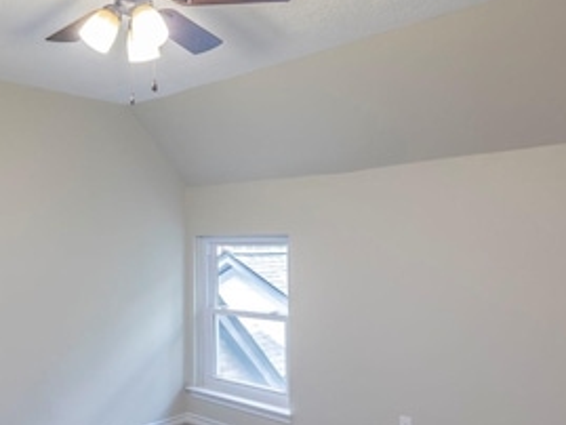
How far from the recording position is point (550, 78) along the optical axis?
8.68 feet

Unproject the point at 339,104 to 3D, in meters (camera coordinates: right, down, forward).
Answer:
(0.27, -0.57, 3.13)

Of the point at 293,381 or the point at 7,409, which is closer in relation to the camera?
the point at 7,409

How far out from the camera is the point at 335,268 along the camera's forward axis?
3547 millimetres

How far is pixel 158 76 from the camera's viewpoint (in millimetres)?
3076

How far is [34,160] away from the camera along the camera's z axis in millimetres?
3188

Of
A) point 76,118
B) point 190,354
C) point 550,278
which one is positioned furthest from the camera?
point 190,354

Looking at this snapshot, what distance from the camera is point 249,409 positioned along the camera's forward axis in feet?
12.6

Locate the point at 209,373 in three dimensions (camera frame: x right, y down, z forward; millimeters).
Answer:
(-592, 1253, 4177)

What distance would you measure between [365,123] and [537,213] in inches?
37.5

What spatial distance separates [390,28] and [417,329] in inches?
63.4

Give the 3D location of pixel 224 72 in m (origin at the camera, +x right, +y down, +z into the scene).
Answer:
(-0.35, -0.76, 3.08)

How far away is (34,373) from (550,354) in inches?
109

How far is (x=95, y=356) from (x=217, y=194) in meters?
1.47

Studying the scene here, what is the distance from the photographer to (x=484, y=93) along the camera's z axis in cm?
281

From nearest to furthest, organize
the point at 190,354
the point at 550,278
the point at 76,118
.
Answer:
the point at 550,278 → the point at 76,118 → the point at 190,354

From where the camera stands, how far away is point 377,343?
132 inches

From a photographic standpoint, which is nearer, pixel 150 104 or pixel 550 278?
pixel 550 278

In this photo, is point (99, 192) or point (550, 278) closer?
point (550, 278)

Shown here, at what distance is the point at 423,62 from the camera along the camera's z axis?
110 inches

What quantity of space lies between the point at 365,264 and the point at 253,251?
966mm

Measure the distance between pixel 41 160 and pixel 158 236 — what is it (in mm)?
1098

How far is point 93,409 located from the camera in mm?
3440
